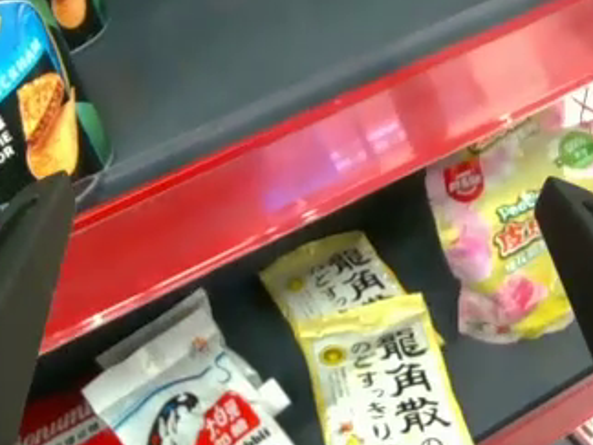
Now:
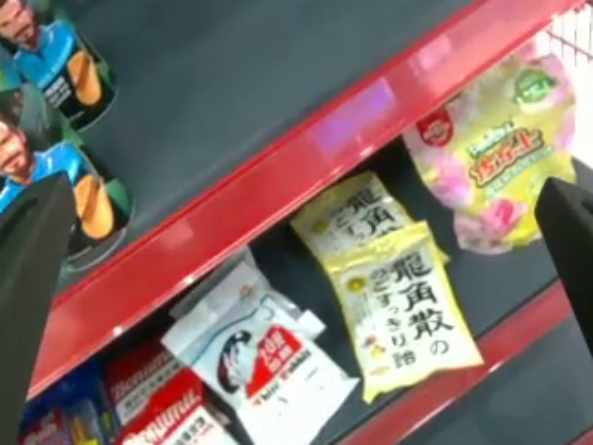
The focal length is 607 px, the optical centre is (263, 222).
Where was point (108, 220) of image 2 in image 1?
[71, 156]
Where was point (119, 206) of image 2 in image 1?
[91, 143]
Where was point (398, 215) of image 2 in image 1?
[388, 282]
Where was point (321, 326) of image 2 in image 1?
[285, 401]
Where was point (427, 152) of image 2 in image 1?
[450, 206]
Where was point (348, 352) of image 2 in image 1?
[315, 438]
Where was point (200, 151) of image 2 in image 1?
[225, 92]
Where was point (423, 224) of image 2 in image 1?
[418, 297]
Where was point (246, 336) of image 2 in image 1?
[191, 400]
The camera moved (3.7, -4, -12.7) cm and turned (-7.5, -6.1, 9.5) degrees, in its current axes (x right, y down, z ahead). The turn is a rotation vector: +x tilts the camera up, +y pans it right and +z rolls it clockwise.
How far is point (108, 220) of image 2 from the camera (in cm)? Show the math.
In image 1: (71, 156)
Lens distortion: small
Corrected for the turn = (71, 156) rotated by (7.5, 6.1, -9.5) degrees = (122, 105)
Disparity in y = 105 − 220 = -115 px
Pixels from centre = 105 − 222 = -117 px
Depth = (focal length × move down − pixels from centre × move ahead) ÷ disparity = (607 × (-4) − (-117) × (-12.7)) ÷ (-115) = (-2428 − 1485.9) ÷ (-115) = -3913.9 ÷ (-115) = 34.0 cm
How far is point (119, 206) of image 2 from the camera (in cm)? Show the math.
In image 1: (91, 143)
Lens distortion: small
Corrected for the turn = (91, 143) rotated by (7.5, 6.1, -9.5) degrees = (139, 88)
Disparity in y = 88 − 206 = -118 px
Pixels from centre = 88 − 222 = -134 px
Depth = (focal length × move down − pixels from centre × move ahead) ÷ disparity = (607 × (-4) − (-134) × (-12.7)) ÷ (-118) = (-2428 − 1701.8) ÷ (-118) = -4129.8 ÷ (-118) = 35.0 cm
